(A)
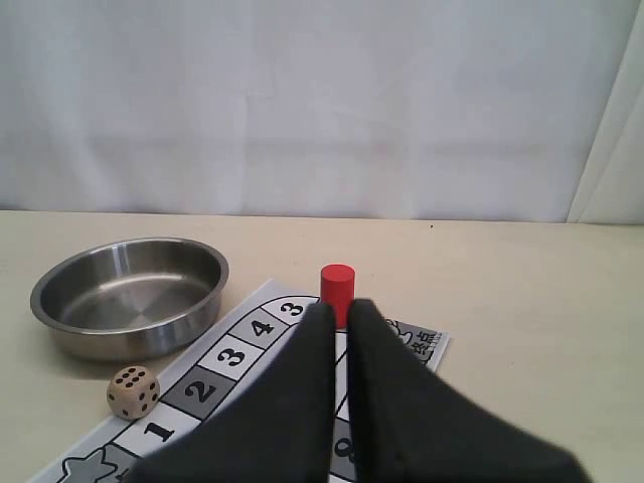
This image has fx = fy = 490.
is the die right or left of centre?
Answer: Left.
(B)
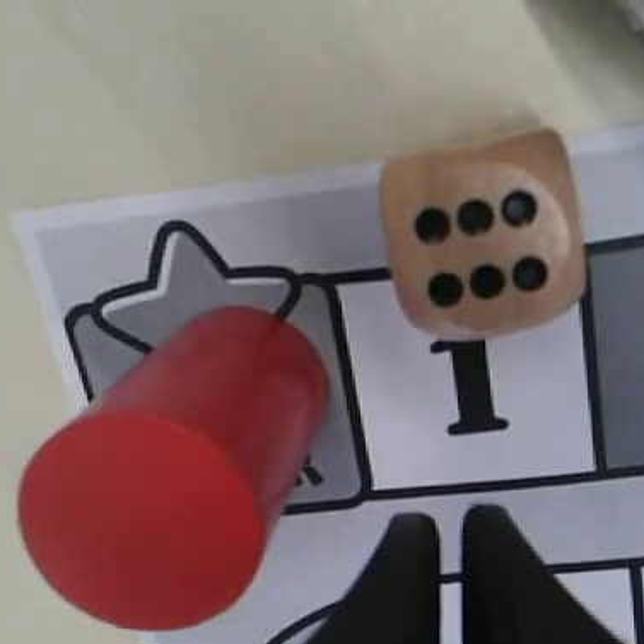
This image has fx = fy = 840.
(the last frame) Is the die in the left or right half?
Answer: Right.
